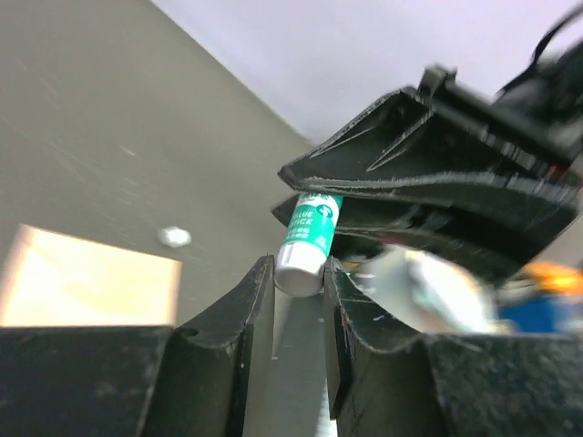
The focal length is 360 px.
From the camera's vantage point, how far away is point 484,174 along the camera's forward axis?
0.149 m

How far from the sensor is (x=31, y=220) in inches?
14.76

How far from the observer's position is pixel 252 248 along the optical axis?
557mm

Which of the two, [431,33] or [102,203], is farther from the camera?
[431,33]

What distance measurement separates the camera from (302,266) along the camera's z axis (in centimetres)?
13.2

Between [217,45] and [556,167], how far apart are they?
750mm

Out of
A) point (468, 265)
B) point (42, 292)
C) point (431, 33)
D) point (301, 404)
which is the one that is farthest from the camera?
point (431, 33)

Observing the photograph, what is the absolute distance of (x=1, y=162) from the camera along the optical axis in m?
0.381

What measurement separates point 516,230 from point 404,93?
8.8 cm

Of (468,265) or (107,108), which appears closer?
(468,265)

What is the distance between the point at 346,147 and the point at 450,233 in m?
0.067

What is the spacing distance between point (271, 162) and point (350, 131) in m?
0.522

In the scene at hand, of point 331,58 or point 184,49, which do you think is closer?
point 184,49

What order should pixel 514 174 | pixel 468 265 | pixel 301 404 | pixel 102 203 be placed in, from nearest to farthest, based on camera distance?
pixel 514 174 < pixel 468 265 < pixel 102 203 < pixel 301 404

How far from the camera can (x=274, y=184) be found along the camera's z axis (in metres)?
0.659

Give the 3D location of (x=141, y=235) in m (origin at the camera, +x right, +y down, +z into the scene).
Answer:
(-0.195, 0.021, 0.447)

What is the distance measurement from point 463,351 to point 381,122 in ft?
0.525

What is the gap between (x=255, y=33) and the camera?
0.728 m

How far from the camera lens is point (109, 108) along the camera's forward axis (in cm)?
50.1

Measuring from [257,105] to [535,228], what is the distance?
2.164ft

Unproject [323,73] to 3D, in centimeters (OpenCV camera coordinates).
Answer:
(5.9, -31.0, 75.4)

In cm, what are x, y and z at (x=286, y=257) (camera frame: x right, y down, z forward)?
(-0.4, 1.5, 13.6)

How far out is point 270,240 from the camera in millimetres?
588
